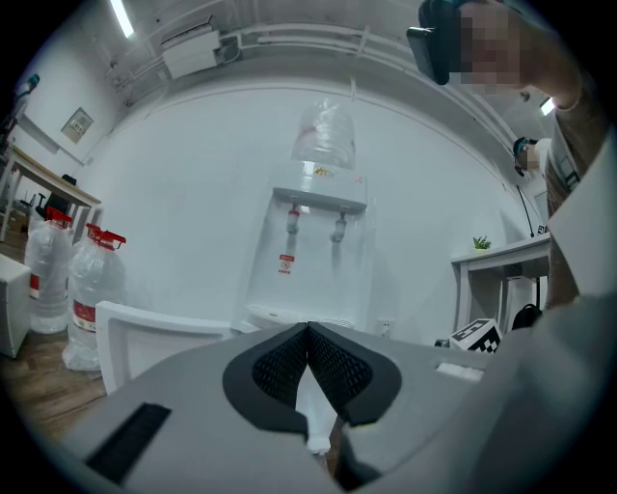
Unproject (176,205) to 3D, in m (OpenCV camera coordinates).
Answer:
(-0.580, -0.187, 0.500)

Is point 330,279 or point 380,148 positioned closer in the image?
point 330,279

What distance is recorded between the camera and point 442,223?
0.704 m

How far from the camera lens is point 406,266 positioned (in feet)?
2.062

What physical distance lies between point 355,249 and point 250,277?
0.256 m

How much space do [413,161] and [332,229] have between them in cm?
98.1

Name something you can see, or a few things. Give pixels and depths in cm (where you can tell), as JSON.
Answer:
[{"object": "dispenser", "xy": [313, 241], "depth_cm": 35.7}, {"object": "white table", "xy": [501, 256]}]

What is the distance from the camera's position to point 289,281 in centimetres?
33.0

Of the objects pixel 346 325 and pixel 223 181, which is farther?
pixel 223 181

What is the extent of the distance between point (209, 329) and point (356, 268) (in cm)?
35.5

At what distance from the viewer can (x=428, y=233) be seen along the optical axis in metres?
0.680

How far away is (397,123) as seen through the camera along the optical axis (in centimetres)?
92.9

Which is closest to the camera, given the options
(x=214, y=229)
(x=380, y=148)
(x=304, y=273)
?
(x=304, y=273)

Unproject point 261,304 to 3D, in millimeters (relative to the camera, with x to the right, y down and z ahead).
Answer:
(-104, 128, 305)

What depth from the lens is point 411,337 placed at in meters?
0.551

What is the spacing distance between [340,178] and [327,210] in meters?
0.096

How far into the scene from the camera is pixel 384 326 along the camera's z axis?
552mm

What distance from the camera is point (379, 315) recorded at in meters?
0.567
